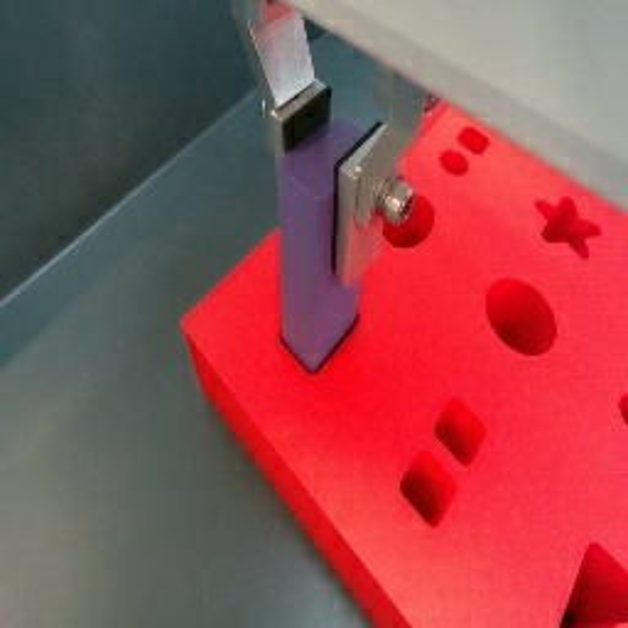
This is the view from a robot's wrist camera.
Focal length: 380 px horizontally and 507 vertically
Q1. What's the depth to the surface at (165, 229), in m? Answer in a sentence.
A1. The camera sees the surface at (165, 229) at a depth of 0.263 m.

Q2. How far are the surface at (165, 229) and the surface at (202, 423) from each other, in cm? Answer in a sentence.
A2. distance from the surface at (165, 229) to the surface at (202, 423) is roughly 11.4 cm

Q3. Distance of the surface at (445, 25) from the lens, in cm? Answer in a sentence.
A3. The depth of the surface at (445, 25) is 6.5 cm.

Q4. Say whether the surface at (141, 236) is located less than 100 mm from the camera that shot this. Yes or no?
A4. no

